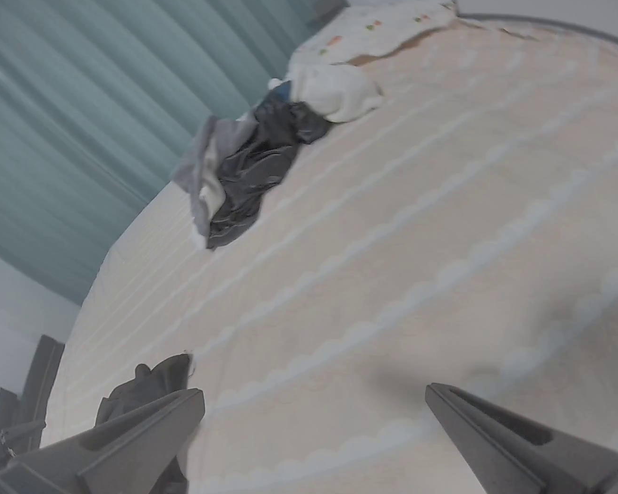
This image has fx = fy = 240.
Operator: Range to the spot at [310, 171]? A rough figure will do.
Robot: The depth is 37 centimeters.
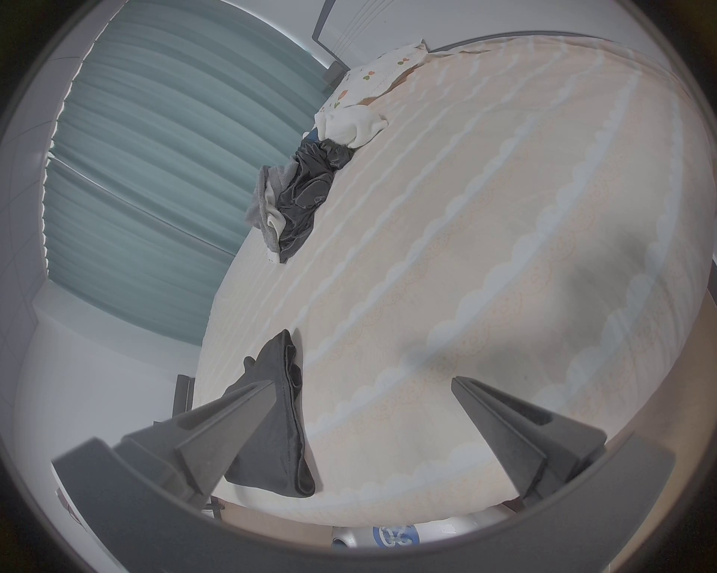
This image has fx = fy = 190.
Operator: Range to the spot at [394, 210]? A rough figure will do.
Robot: The depth is 22 centimeters.
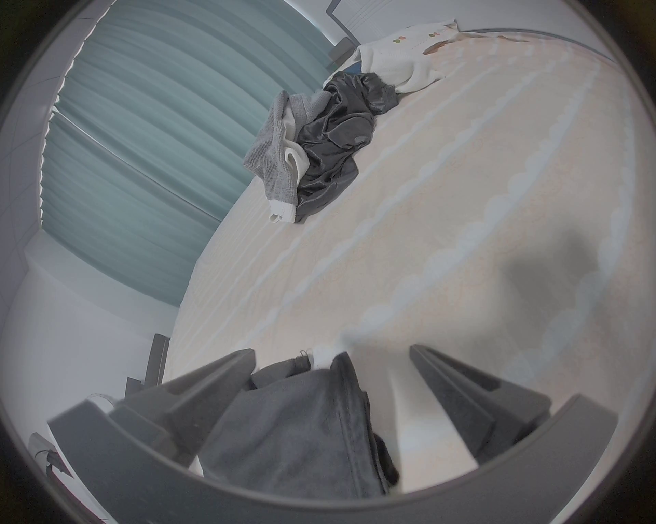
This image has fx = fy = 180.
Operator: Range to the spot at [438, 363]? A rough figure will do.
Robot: The depth is 7 centimeters.
